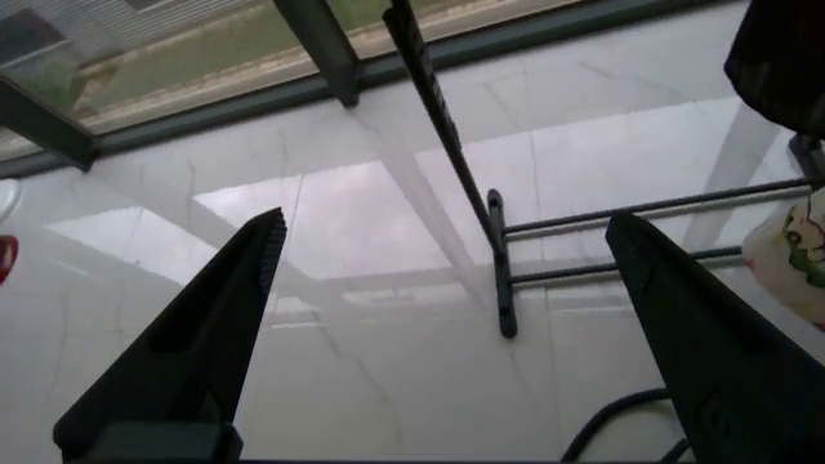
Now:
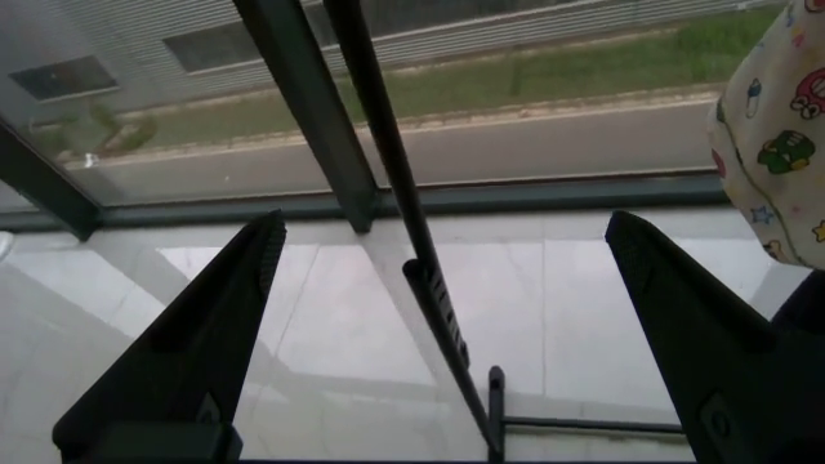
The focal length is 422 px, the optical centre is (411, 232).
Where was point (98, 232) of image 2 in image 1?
[98, 161]
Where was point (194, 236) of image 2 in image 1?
[188, 146]
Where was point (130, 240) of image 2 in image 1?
[128, 162]
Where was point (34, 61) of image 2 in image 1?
out of view
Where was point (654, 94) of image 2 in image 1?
out of view
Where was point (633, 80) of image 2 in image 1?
out of view
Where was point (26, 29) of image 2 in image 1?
out of view
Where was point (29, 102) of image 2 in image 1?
out of view
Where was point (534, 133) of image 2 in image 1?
out of view
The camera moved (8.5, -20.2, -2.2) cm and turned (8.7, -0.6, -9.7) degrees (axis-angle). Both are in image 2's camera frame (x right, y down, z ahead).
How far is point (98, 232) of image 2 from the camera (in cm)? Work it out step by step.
Match in image 1: (98, 161)
Lens distortion: small
Corrected for the turn = (98, 161) rotated by (-8.7, 0.6, 9.7) degrees = (122, 176)
Shift in y = 176 - 232 = -56 px
Pixels from centre = 176 - 232 = -56 px
Depth = (focal length × move down - pixels from centre × move ahead) / shift = (422 × (-20.2) - (-56) × (-2.2)) / (-56) = (-8524.4 - 123.2) / (-56) = -8647.6 / (-56) = 154.4 cm
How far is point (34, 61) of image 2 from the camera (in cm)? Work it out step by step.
Match in image 1: out of view, so can't triangulate
Depth ≈ 110.2 cm
